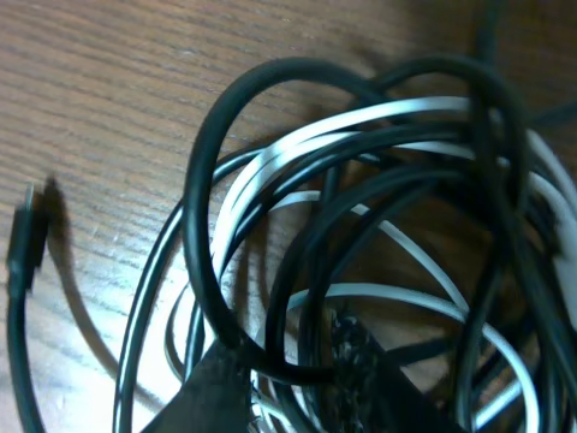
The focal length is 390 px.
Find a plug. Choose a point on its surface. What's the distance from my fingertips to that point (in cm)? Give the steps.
Where the fingertips would meet: at (279, 358), depth: about 9.5 cm
Plug: at (31, 215), depth: about 11.7 cm
Ahead = object depth - fingertip depth = 11.7 - 9.5 = 2.2 cm
Right of the fingertips: about -7.5 cm
Down from the fingertips: about -3.4 cm
Distance = sqrt(ahead^2 + right^2 + down^2) = sqrt(2.2^2 + (-7.5)^2 + (-3.4)^2) = 8.5 cm
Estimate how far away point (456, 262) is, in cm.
11.4
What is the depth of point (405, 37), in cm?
11.1
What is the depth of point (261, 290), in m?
0.118
